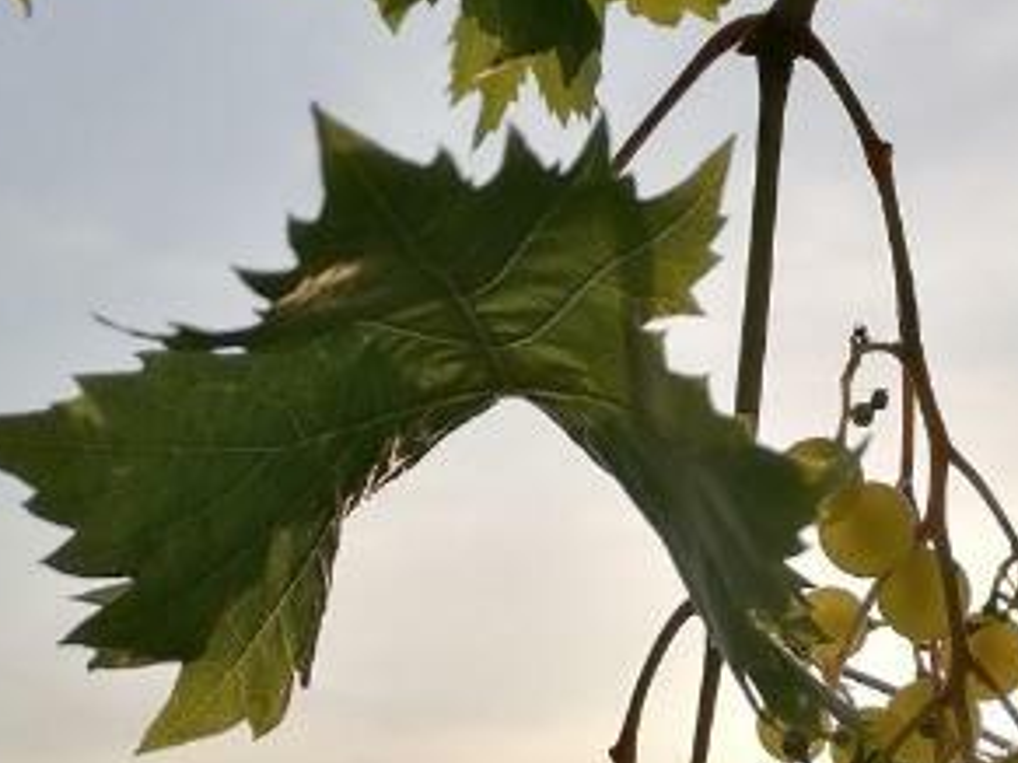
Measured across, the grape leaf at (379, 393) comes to 9 centimeters.
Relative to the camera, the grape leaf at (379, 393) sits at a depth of 58 centimeters.
